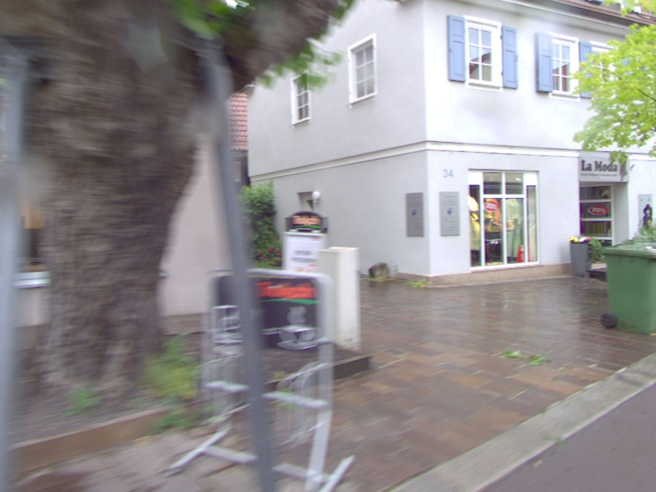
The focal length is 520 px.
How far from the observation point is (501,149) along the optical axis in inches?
476

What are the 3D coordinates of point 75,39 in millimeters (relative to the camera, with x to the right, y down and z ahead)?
(-1069, -838, 2052)

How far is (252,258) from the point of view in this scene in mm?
2868

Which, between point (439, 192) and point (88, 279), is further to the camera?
point (439, 192)

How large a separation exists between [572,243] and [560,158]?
2.05 meters

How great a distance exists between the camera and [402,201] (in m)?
11.8

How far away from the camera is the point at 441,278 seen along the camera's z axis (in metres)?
11.2

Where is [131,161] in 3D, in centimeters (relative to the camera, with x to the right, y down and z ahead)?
(-103, -42, 261)

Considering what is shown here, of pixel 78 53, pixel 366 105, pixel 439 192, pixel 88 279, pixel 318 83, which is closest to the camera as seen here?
pixel 78 53

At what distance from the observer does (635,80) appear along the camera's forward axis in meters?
8.78

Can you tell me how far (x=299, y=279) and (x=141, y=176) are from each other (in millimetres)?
3798

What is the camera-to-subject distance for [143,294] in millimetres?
6775

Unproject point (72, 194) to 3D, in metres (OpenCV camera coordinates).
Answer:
(-1.54, -0.29, 2.97)

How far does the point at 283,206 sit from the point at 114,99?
571 inches

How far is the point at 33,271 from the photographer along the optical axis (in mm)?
2250

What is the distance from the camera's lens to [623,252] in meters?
7.22

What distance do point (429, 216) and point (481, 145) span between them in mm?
2103

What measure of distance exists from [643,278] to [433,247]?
447 cm

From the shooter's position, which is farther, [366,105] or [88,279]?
[366,105]

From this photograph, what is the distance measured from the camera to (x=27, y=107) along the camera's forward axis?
7.91 ft

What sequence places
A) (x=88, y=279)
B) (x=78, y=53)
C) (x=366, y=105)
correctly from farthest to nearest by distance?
(x=366, y=105) > (x=88, y=279) > (x=78, y=53)

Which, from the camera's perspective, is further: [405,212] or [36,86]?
[405,212]

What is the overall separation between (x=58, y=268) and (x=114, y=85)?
1.48m
